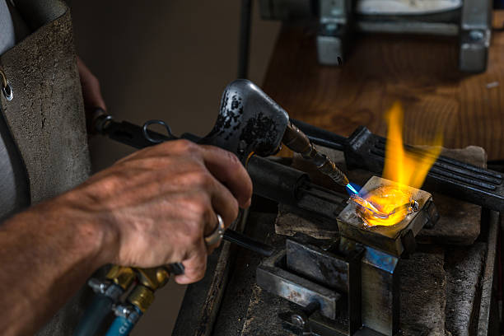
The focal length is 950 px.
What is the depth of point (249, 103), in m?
0.613
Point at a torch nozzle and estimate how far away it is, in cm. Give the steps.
Pixel: (313, 154)
Endpoints: (286, 130), (356, 193)
Apparent size = √((356 - 286)² + (193 - 130)²) = 94 px
True size ≈ 6.3 cm
Depth = focal length × true size / apparent size = 950 × 6.3 / 94 = 63.7 cm
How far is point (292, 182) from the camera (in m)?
0.699
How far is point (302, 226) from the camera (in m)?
0.702
